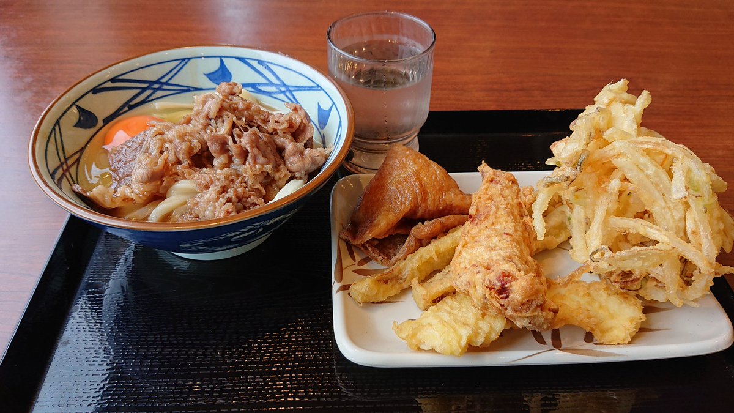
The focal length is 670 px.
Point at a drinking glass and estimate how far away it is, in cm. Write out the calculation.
Position in the image: (382, 81)
Edges: (375, 171), (382, 11)
Apparent size = √((382 − 375)² + (171 − 11)²) = 160 px
True size ≈ 10.6 cm
Distance = focal length × true size ÷ apparent size = 670 × 10.6 ÷ 160 = 44.4 cm
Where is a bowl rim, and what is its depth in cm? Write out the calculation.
Position in the image: (186, 225)
Edges: (34, 178), (352, 139)
Apparent size = √((352 − 34)² + (178 − 139)²) = 320 px
True size ≈ 15.3 cm
Distance = focal length × true size ÷ apparent size = 670 × 15.3 ÷ 320 = 32.0 cm
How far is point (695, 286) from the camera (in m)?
0.336
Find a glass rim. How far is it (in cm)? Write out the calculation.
Position in the image: (381, 13)
Edges: (326, 35), (434, 37)
Apparent size = √((434 − 326)² + (37 − 35)²) = 108 px
True size ≈ 7.0 cm
Distance = focal length × true size ÷ apparent size = 670 × 7.0 ÷ 108 = 43.4 cm
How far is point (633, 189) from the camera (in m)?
0.347
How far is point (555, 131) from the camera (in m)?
0.487
